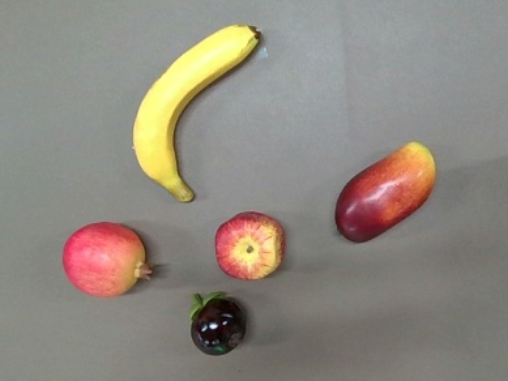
**how wide the pink-red round fruit at (105, 262) is? (Unit: metres)**
Approx. 0.076 m

**Edge to edge, how wide is the small dark fruit at (218, 317)? (Unit: metres)**
Approx. 0.057 m

**I'd like to know the width of the apple at (250, 239). (Unit: metres)**
Approx. 0.066 m

**If I'm looking through this camera, how far away is the small dark fruit at (218, 317)? (Unit: metres)**
Approx. 0.525 m

**Depth to the pink-red round fruit at (105, 262), please. (Unit: metres)**
Approx. 0.491 m

